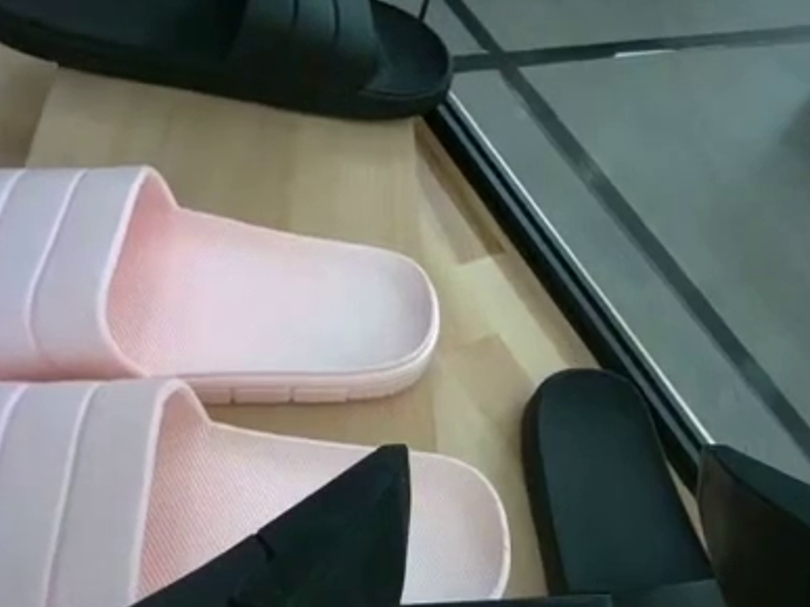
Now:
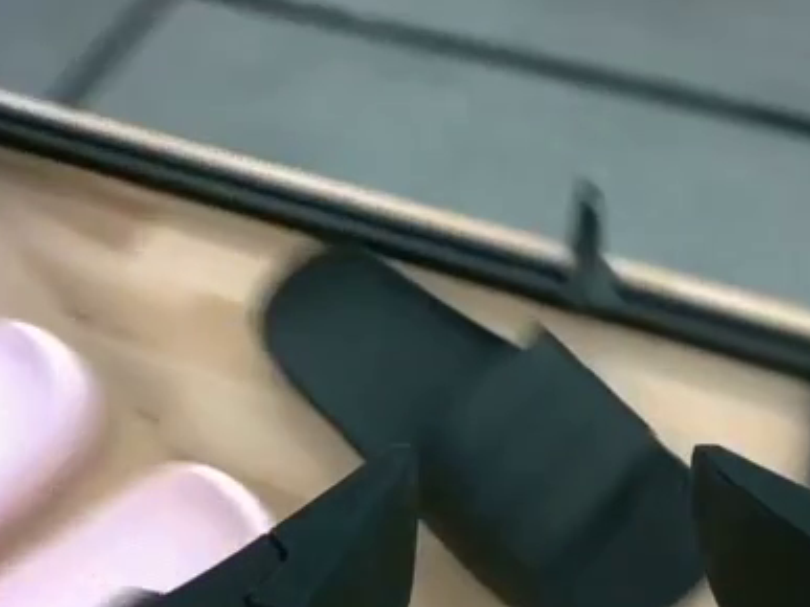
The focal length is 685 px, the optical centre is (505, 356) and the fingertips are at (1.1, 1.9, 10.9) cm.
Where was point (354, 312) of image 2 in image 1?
[610, 445]
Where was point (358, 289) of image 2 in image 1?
[620, 428]
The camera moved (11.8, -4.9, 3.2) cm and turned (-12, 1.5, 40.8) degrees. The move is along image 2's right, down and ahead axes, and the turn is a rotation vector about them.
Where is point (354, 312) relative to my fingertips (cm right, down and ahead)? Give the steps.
In image 1: (610, 445)
Lens distortion: small
Corrected for the turn = (610, 445) rotated by (12, -1.5, -40.8) degrees = (577, 228)
Disparity in x = 577 - 354 = 223 px
Pixels from centre = 577 - 505 = 72 px
Depth = (focal length * move right - pixels from centre * move ahead) / disparity = (685 * 11.8 - 72 * 3.2) / 223 = (8083 - 230.4) / 223 = 7852.6 / 223 = 35.2 cm
Right of the camera = (x - centre x) * depth / focal length = (354 - 505) * 35.2 / 685 = -7.8 cm
Down from the camera = (y - centre y) * depth / focal length = (312 - 356) * 35.2 / 685 = -2.3 cm
Offset = (right, down, depth) - fingertips = (-7.8, -2.3, 35.2) - (1.1, 1.9, 10.9) = (-8.9, -4.2, 24.3) cm
Is that point where the fingertips would close? no
